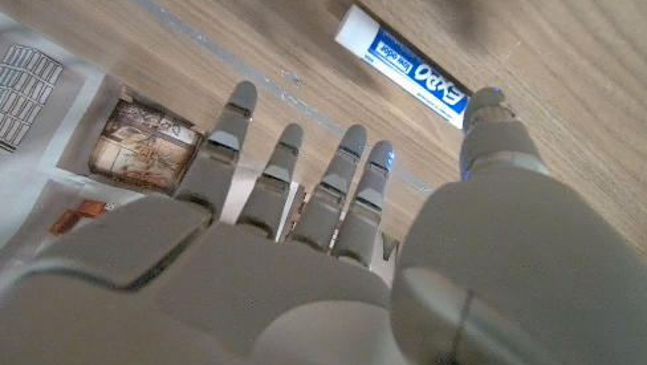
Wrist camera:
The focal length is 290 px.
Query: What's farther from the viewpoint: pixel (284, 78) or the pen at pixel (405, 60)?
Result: pixel (284, 78)
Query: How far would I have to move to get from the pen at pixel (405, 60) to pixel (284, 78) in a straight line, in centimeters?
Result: ~11.7 centimeters
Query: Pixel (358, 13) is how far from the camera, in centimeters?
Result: ~14.7 centimeters
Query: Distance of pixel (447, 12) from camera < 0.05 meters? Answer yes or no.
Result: no
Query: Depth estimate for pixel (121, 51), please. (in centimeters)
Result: ~33.0 centimeters
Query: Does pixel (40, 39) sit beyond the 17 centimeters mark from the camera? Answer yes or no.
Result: yes
